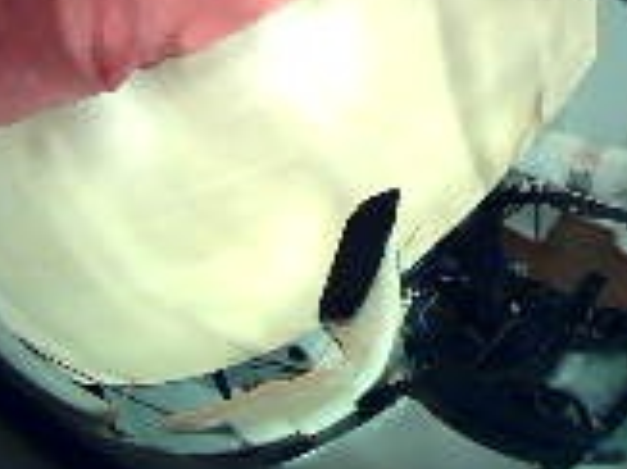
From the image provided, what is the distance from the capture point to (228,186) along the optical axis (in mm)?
237

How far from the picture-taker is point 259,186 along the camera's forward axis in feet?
0.81

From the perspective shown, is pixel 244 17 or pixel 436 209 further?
pixel 436 209

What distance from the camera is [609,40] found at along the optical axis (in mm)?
600

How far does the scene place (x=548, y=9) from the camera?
0.26 m

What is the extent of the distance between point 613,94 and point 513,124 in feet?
3.39

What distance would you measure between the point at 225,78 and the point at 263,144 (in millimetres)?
58

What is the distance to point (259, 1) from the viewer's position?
12.3cm

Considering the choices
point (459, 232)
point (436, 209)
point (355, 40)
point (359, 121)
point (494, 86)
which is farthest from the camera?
point (459, 232)

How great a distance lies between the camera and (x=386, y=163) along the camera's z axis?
0.29m

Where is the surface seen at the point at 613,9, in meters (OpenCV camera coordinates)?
(1.063, -0.553, 0.490)

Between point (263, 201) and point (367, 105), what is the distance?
0.12 meters

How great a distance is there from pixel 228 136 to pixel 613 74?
1.37m

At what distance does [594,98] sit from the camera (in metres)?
0.86

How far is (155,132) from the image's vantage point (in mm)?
192

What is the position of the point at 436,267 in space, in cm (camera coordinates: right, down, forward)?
(19.7, 7.2, 53.6)

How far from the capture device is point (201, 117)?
7.64 inches

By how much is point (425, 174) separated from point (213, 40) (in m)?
0.26

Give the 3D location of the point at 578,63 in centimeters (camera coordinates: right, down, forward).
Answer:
(54.3, -25.0, 39.0)

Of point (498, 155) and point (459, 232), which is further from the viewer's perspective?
point (459, 232)

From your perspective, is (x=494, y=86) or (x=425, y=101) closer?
(x=425, y=101)

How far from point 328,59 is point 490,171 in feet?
1.03

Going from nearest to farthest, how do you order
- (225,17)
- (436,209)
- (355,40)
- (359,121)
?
(225,17), (355,40), (359,121), (436,209)
